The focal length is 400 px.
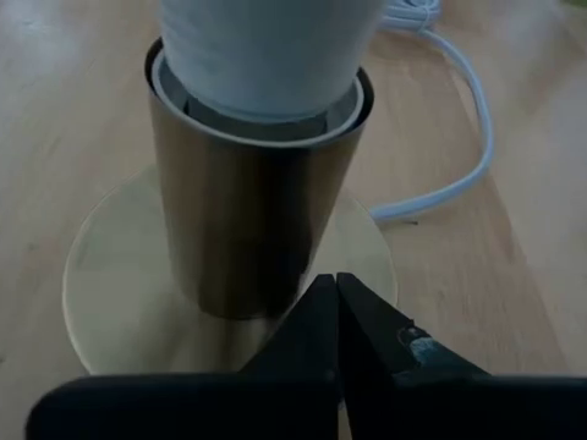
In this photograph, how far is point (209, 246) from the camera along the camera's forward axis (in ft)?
0.30

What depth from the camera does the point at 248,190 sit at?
2.95 inches

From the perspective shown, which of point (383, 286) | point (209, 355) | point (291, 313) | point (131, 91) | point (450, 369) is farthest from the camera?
point (131, 91)

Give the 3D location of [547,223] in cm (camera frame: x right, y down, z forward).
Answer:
(11.5, 0.1, 17.6)

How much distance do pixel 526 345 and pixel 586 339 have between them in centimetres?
2.6

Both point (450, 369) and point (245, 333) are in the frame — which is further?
point (245, 333)

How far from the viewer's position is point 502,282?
0.492ft

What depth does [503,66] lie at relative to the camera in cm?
26.9

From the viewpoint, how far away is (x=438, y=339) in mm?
131

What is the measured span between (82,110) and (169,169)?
12.1cm

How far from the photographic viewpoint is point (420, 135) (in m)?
0.20

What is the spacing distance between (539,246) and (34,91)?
0.23 m

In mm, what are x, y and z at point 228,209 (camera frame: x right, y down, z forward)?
(-13, -2, 80)

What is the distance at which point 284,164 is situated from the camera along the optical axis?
70 mm

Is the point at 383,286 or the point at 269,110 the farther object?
the point at 383,286

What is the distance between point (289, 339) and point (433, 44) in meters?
0.27

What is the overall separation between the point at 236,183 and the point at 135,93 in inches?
5.51

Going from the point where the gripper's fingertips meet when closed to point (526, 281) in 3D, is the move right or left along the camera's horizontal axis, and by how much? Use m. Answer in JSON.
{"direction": "right", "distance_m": 0.080}

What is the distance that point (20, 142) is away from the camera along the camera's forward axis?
157 mm

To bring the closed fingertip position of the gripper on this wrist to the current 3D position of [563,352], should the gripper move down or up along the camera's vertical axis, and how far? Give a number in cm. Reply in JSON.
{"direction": "down", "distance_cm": 2.6}

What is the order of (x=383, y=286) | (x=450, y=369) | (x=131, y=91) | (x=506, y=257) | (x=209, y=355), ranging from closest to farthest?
(x=450, y=369) < (x=209, y=355) < (x=383, y=286) < (x=506, y=257) < (x=131, y=91)

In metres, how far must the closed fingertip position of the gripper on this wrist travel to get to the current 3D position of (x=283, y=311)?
0.02

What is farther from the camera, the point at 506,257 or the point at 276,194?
the point at 506,257

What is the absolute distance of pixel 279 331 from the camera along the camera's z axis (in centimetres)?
7.2

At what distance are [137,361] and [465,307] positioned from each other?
0.11 meters

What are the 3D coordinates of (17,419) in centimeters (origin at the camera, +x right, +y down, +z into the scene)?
(-6.9, 5.0, 9.9)

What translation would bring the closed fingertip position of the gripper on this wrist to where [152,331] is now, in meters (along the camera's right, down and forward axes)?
(-0.052, 0.012, 0.005)
